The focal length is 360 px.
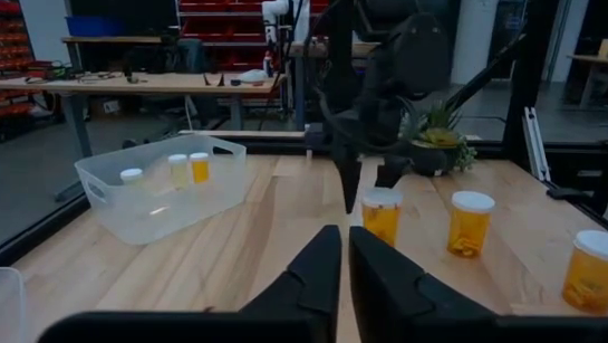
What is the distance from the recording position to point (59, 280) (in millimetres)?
381

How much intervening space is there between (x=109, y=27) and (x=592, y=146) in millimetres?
5611

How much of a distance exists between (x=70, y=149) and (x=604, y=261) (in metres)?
4.475

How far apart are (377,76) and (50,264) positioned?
1.390ft

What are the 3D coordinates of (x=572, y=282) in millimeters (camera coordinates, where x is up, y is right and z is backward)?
(-106, 259, -332)

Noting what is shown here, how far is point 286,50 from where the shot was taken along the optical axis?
8.128 ft

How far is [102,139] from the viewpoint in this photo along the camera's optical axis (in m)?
3.958

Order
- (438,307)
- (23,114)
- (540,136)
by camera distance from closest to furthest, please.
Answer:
(438,307) < (540,136) < (23,114)

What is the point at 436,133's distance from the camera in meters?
0.635

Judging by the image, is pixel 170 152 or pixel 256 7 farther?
pixel 256 7

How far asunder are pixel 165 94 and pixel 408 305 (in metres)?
2.437

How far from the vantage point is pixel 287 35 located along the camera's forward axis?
2527mm

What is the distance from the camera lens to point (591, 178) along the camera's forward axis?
0.717 m

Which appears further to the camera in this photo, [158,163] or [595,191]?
[595,191]

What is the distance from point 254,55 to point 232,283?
4.964m

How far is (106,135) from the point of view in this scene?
4100 mm

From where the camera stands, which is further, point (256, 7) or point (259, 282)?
point (256, 7)

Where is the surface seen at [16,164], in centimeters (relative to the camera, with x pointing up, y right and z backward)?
(6.0, -268.2, -342.8)

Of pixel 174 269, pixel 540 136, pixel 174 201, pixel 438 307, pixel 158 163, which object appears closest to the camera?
pixel 438 307

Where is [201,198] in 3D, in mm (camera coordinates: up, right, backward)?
(-37, -138, -492)

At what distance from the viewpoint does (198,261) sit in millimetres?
407

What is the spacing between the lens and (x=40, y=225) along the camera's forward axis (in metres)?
0.469

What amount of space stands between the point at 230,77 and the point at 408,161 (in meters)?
2.307
